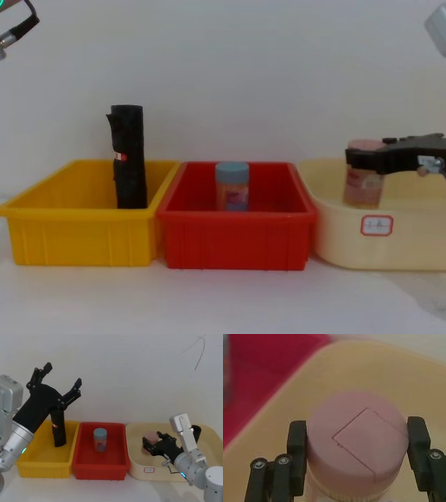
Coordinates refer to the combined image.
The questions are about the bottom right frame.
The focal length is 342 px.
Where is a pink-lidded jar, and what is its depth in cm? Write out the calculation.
Pixel: (355, 439)
Edge pixels: (308, 447), (407, 444)
Span in the image = √((407 - 308)² + (447 - 444)²) = 99 px
Actual span ≈ 4.7 cm
Distance = focal length · actual span / span in the image = 342 · 4.7 / 99 = 16.2 cm
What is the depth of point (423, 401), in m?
0.314
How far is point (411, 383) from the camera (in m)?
0.310
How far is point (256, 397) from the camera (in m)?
0.339
